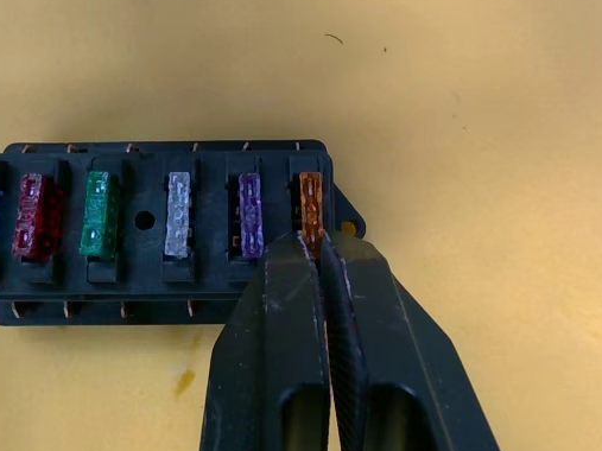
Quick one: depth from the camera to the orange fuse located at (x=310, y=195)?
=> I'd say 10.9 cm.
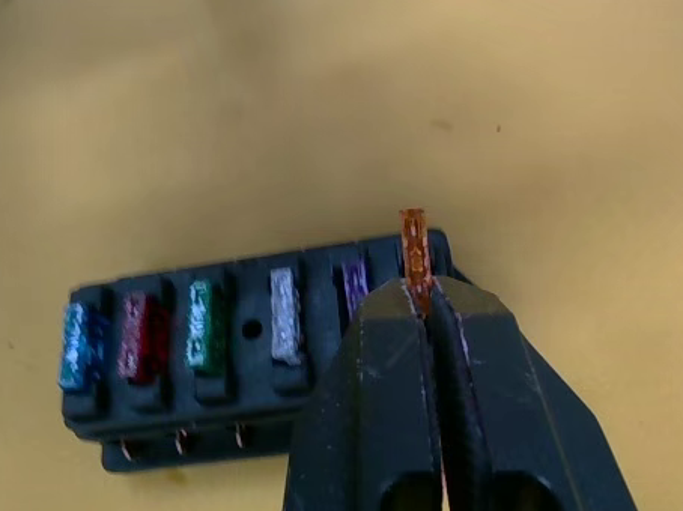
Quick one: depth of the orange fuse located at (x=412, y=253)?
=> I'd say 11.0 cm.
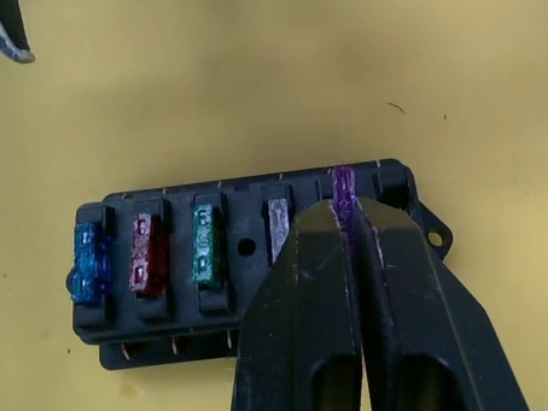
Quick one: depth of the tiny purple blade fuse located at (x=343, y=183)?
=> I'd say 10.0 cm.
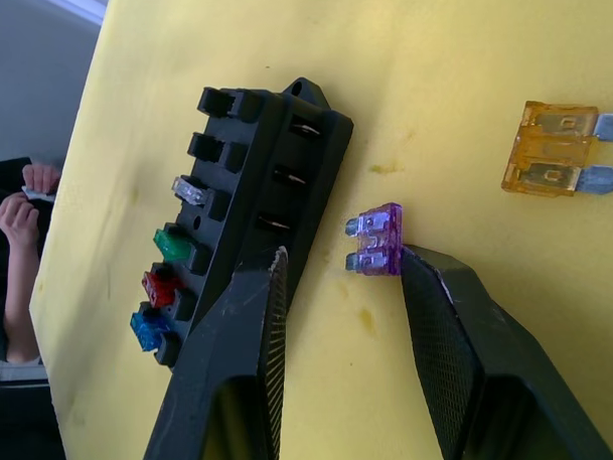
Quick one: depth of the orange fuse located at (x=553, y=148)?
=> I'd say 7.6 cm.
